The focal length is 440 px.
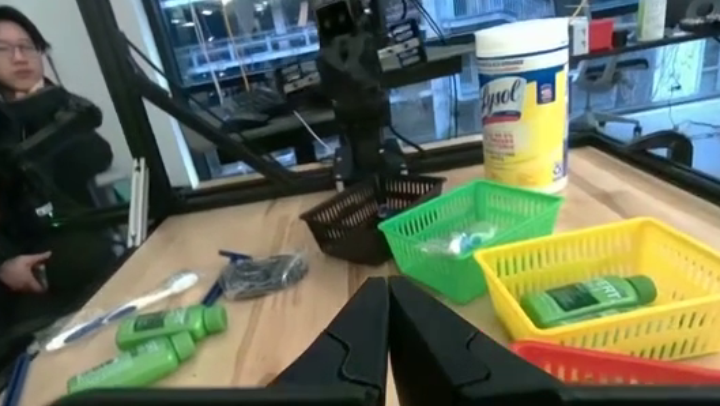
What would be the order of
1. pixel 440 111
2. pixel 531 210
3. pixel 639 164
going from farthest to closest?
pixel 440 111 → pixel 639 164 → pixel 531 210

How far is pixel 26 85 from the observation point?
141.7 centimetres

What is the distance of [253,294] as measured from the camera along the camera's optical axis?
1.534 ft

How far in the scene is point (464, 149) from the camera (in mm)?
813

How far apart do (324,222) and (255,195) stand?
311 mm

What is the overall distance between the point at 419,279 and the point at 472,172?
0.34 m

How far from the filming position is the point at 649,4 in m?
2.41

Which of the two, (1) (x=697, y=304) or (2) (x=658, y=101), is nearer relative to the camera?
(1) (x=697, y=304)

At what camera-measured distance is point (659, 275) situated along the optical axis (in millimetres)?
361

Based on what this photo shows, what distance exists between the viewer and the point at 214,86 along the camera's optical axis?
11.133 ft

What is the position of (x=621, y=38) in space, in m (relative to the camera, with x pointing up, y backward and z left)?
(0.903, -2.468, -1.438)

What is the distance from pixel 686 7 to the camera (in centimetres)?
255.9

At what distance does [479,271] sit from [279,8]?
3.29m

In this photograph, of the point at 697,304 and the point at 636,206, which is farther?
the point at 636,206

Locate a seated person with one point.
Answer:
[7, 132]

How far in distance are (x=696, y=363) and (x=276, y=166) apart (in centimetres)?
63.0

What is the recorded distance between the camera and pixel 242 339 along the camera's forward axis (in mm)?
402

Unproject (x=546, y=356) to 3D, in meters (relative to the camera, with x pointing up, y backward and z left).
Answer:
(-0.089, -0.254, -0.108)
